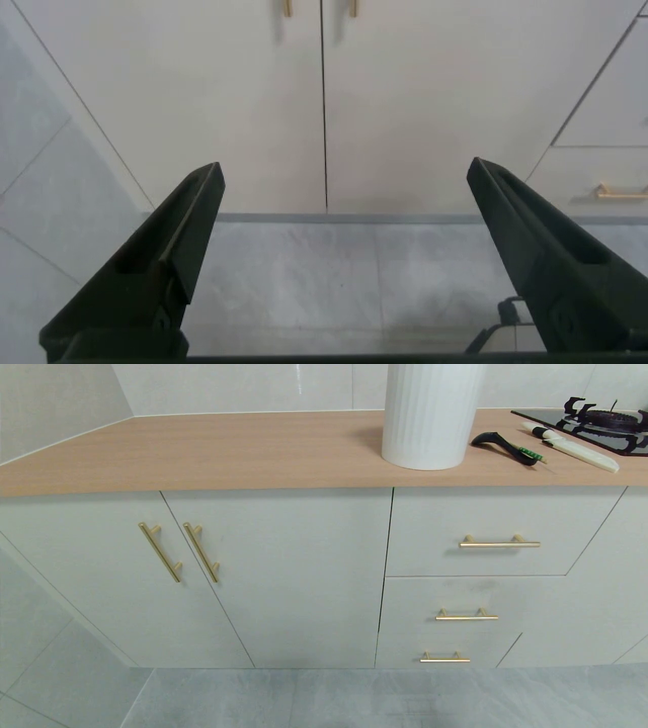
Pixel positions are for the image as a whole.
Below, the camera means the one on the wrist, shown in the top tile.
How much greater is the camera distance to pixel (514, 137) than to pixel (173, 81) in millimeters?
85 millimetres
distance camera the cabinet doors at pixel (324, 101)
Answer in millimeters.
514 millimetres
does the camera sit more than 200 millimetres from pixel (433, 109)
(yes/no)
yes
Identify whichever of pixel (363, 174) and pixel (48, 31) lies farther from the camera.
pixel (363, 174)
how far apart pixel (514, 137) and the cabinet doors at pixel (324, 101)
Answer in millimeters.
334 millimetres
